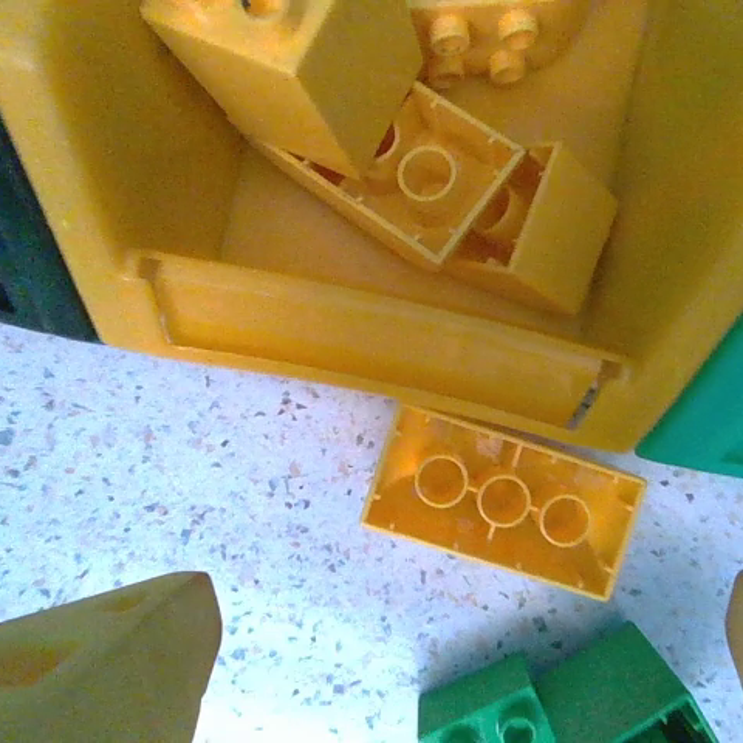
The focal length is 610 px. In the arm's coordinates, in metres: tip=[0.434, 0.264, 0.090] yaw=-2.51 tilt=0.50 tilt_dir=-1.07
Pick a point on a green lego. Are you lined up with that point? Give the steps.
Green lego: pixel (489, 705)
Going straight down, the gripper lands at: (455, 528)
Offset right in the image ≈ 0.009 m
Offset up in the image ≈ -0.045 m
Image right, in the arm's axes = (cos(yaw), sin(yaw)) = (cos(-2.51), sin(-2.51)) = (-0.807, -0.590)
Image up, in the arm's axes = (-sin(yaw), cos(yaw)) = (0.590, -0.807)
Move = offset right × image right + offset up × image up = 0.009 × (-0.807, -0.590) + (-0.045) × (0.590, -0.807) = (-0.034, 0.031) m
Goal = tip + move = (0.434, 0.264) + (-0.034, 0.031) = (0.400, 0.295) m
Length of the move = √((-0.034)² + 0.031²) = 0.046 m
Lined up (within 0.02 m)? 0.046 ≥ 0.02, so no
